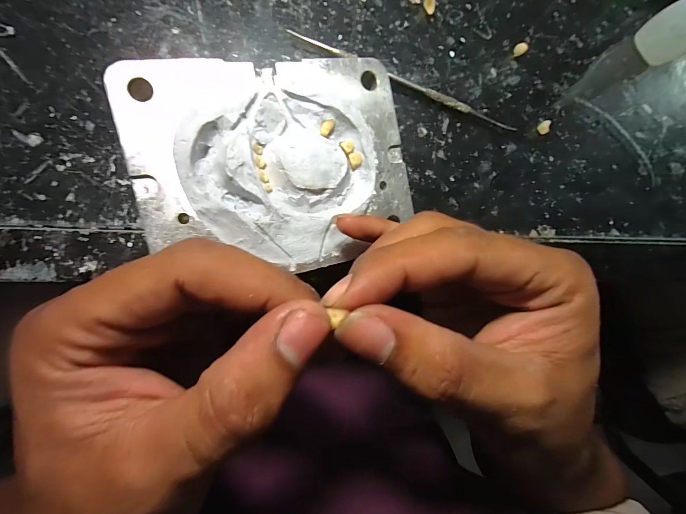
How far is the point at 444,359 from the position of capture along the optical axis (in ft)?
0.268

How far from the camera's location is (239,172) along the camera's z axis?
0.145 metres

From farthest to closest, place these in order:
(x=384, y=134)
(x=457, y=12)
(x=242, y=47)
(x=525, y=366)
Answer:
1. (x=457, y=12)
2. (x=242, y=47)
3. (x=384, y=134)
4. (x=525, y=366)

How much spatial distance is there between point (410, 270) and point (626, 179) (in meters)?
0.262

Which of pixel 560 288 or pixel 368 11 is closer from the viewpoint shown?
pixel 560 288

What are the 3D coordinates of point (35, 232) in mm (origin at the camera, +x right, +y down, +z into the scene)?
(-182, -14, 180)

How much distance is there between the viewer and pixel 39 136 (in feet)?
0.591

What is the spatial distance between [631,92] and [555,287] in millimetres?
258

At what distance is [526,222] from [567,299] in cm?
14.6

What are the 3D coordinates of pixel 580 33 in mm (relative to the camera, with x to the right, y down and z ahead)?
(186, -176, 238)

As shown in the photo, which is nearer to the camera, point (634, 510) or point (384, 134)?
point (384, 134)

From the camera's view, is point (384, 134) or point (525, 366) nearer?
point (525, 366)

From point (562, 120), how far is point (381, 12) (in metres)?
0.158

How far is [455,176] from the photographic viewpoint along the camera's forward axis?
0.720ft

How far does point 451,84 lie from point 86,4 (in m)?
0.237

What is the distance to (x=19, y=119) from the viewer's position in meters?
0.178

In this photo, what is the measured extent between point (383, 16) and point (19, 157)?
246mm

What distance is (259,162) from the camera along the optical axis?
155mm

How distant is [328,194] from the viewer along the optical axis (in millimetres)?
163

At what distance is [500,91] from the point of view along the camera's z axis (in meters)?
0.226

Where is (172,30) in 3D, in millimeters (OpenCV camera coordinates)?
(-107, -143, 191)

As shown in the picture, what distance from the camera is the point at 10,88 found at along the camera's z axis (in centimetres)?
17.6

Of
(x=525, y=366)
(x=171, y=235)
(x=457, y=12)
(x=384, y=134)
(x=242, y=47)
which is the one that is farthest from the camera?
(x=457, y=12)
